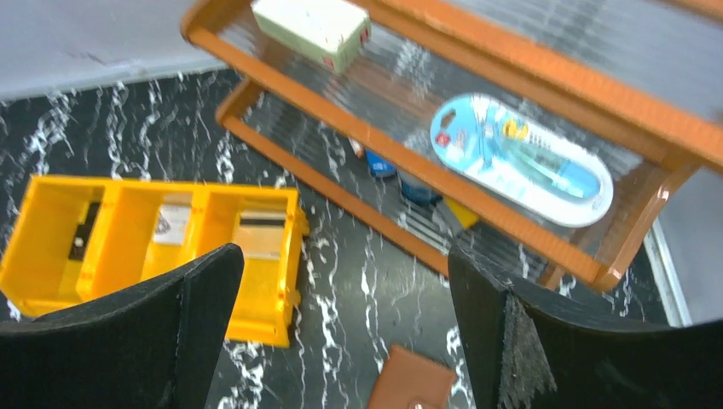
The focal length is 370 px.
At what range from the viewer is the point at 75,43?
0.556m

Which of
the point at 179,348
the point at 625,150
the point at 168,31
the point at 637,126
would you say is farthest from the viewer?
the point at 168,31

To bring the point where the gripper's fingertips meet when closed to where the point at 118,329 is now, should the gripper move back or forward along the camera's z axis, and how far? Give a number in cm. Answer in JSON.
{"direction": "back", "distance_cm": 7.6}

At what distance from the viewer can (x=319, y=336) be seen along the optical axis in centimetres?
45.9

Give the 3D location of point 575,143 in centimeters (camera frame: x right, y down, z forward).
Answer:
(18.9, -5.7, 32.5)

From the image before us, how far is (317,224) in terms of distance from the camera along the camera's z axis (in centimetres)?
49.9

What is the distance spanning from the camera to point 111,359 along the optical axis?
0.071 meters

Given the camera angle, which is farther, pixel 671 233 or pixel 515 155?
pixel 671 233

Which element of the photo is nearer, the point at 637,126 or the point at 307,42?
the point at 637,126

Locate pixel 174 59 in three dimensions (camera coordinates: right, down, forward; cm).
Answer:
(-30.3, -24.1, 59.1)

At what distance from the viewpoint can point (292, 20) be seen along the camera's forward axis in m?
0.363

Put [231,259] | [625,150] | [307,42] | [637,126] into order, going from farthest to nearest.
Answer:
1. [307,42]
2. [625,150]
3. [637,126]
4. [231,259]

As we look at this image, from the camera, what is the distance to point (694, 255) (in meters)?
0.418

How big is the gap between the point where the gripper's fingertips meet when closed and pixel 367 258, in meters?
0.333

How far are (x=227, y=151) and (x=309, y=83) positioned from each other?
225 millimetres

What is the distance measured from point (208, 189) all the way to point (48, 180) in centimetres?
22.2

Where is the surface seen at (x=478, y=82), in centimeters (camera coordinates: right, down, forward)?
(11.7, -12.7, 37.0)

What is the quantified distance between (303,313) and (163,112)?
0.389 metres

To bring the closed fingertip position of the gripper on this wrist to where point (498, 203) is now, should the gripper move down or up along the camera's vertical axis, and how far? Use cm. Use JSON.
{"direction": "up", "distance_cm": 2.2}

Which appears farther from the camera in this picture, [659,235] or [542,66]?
[659,235]

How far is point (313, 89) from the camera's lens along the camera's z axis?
378mm

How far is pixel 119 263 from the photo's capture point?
0.464 m

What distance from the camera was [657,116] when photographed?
0.608 feet

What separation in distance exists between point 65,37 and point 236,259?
0.624m

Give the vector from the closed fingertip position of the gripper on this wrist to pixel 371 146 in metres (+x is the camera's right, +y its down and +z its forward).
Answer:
(0.016, -0.075, 0.194)

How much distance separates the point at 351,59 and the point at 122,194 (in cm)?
33.1

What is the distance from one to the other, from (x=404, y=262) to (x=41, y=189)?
484 millimetres
